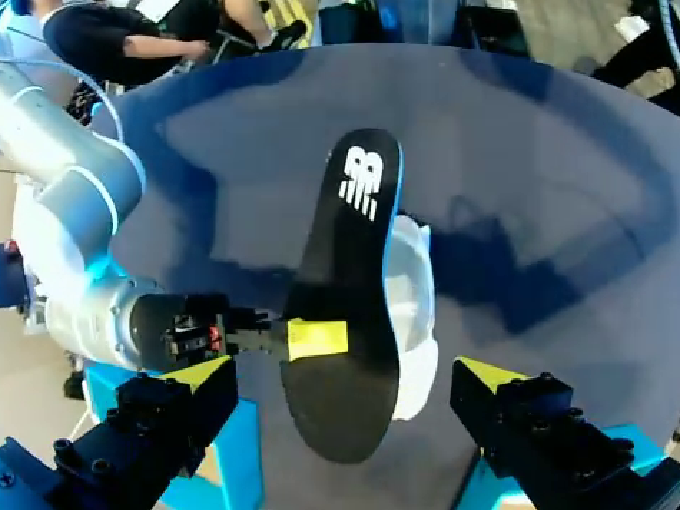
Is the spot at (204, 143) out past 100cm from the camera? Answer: no
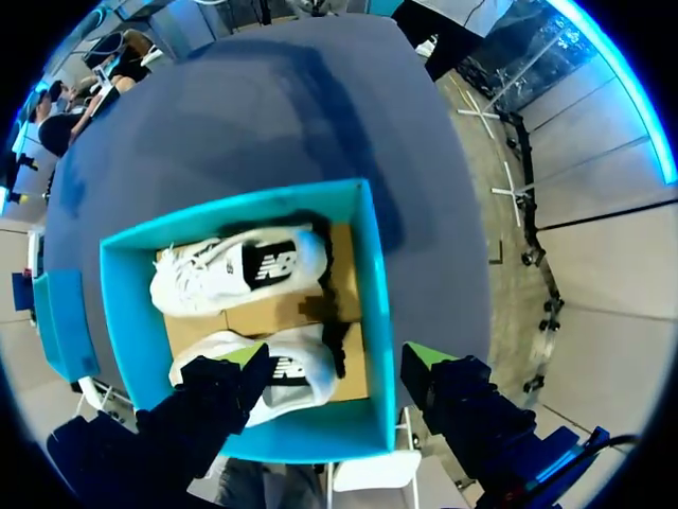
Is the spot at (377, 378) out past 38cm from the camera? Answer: no
